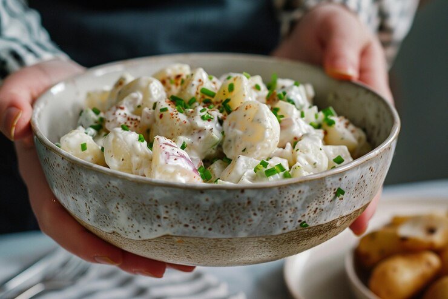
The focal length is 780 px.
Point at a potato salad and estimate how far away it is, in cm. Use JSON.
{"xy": [211, 129], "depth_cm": 44.2}
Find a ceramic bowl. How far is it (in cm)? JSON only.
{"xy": [213, 205], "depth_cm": 37.9}
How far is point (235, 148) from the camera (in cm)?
44.0
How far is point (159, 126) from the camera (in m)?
0.452
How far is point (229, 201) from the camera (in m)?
0.378
